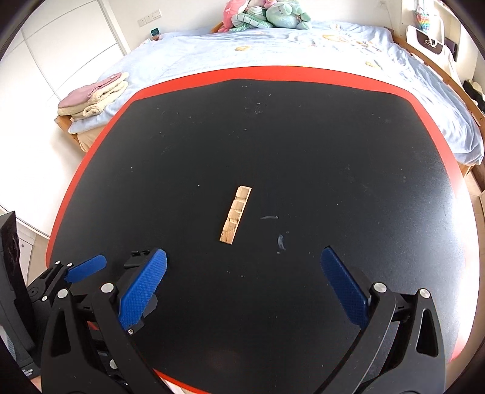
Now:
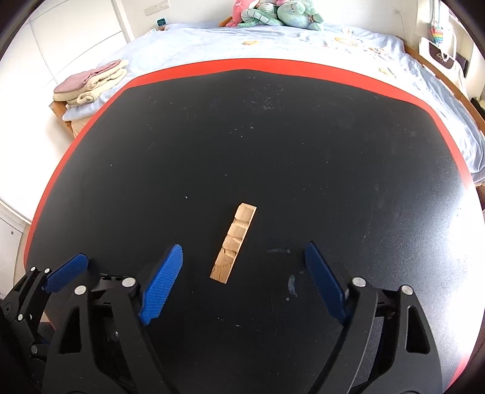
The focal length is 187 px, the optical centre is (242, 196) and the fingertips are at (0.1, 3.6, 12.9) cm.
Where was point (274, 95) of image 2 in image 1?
[262, 100]
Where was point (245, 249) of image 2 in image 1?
[244, 217]
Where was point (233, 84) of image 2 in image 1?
[229, 93]
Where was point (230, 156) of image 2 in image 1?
[230, 153]
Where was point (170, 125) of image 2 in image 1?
[179, 132]
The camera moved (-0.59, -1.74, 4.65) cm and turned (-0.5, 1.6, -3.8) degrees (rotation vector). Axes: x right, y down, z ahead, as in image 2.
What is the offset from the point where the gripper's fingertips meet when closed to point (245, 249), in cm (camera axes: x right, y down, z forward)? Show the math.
In image 1: (244, 217)
Lens distortion: small
Without the rotation = (244, 217) rotated by (0.5, -1.6, 3.8) degrees = (237, 215)
Parallax in y = 215 − 249 = -34 px
Pixels from centre = 215 − 196 = 19 px
Depth = (focal length × move down − pixels from centre × move ahead) ÷ parallax = (187 × (-1.74) − 19 × 4.65) ÷ (-34) = (-325.38 − 88.35) ÷ (-34) = -413.73 ÷ (-34) = 12.2 cm
Right of the camera = (x − centre x) × depth ÷ focal length = (245 − 242) × 12.2 ÷ 187 = 0.2 cm
Down from the camera = (y − centre y) × depth ÷ focal length = (249 − 196) × 12.2 ÷ 187 = 3.5 cm
From the fingertips = (right, down, depth) − fingertips = (0.2, 3.5, 12.2) − (0.1, 3.6, 12.9) = (0.1, -0.1, -0.7) cm
Would the fingertips close on that exact spot? yes
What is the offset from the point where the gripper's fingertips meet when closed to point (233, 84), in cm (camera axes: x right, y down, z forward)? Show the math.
In image 1: (229, 93)
Lens distortion: too large to triangulate
Depth ≈ 23.7 cm
Right of the camera ≈ -1.3 cm
Down from the camera ≈ -16.4 cm
From the fingertips = (right, down, depth) − fingertips = (-1.3, -16.4, 23.7) − (0.1, 3.6, 12.9) = (-1.4, -20.0, 10.8) cm
Would the fingertips close on that exact spot? no
